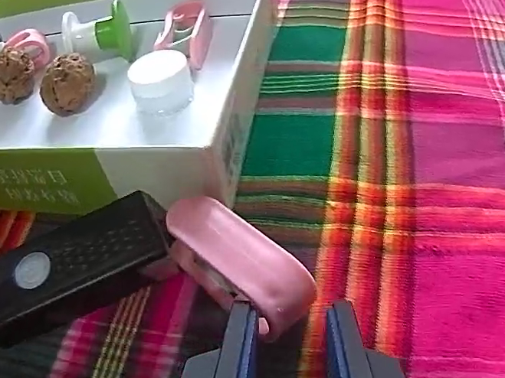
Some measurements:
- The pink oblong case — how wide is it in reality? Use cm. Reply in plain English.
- Somewhere near 1.9 centimeters.
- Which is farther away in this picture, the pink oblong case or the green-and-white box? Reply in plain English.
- Looks like the green-and-white box.
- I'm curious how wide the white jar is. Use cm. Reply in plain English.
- 2.7 centimeters, roughly.
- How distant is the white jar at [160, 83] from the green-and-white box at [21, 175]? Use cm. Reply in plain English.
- It's about 6.9 centimeters.
